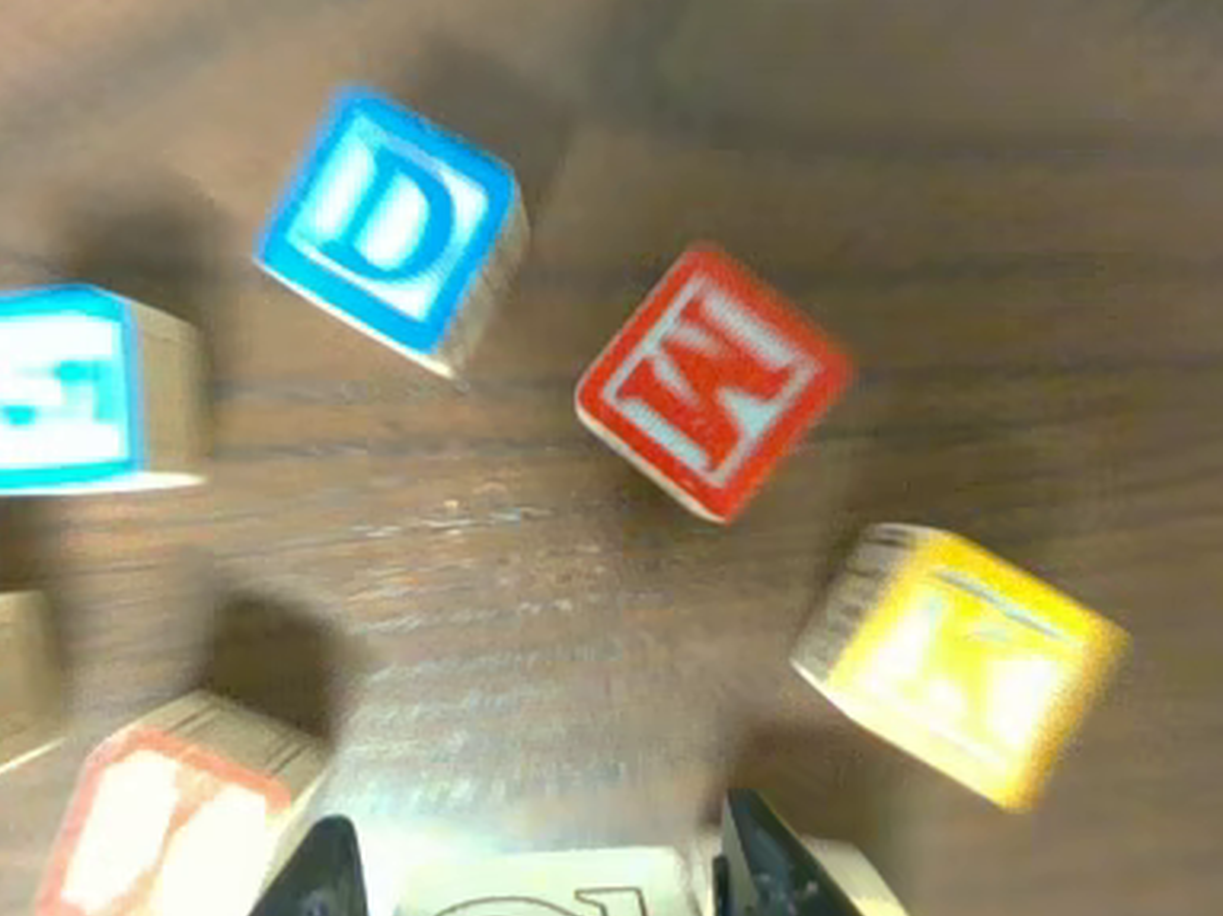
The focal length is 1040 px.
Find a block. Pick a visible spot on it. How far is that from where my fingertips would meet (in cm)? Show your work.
Where the fingertips would meet: at (508, 896), depth ≈ 9.5 cm
Block: at (716, 378), depth ≈ 15.4 cm
Ahead = object depth − fingertip depth = 15.4 − 9.5 = 5.9 cm
Right of the fingertips ≈ 3.1 cm
Down from the fingertips ≈ -5.5 cm
Straight-line distance = √(ahead² + right² + down²) = √(5.9² + 3.1² + (-5.5)²) = 8.6 cm
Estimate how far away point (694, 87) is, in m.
0.184
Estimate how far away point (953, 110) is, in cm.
18.1
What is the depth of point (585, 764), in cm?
18.8
